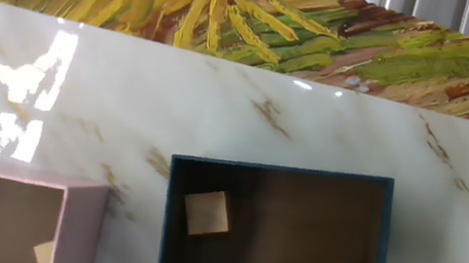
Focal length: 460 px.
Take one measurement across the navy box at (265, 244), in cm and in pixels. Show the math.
Physical span ≈ 14.7 cm
Opposite edges: (163, 233), (385, 257)
Apparent span = √((385 - 163)² + (257 - 233)²) = 223 px
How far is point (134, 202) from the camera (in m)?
0.380
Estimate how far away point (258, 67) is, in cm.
37.6
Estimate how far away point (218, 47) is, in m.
0.378
